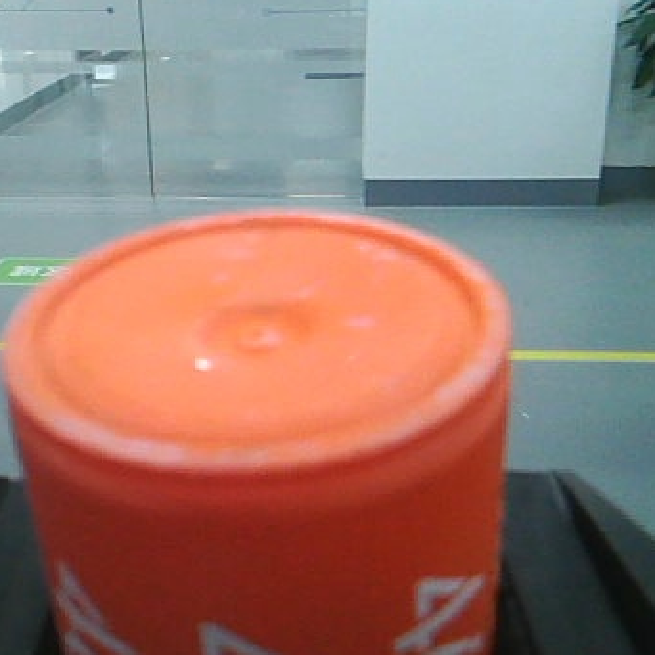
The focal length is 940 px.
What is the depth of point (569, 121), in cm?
376.1
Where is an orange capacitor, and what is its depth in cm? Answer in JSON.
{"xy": [263, 485], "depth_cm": 6.8}
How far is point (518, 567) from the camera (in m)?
0.09
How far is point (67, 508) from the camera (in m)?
0.07
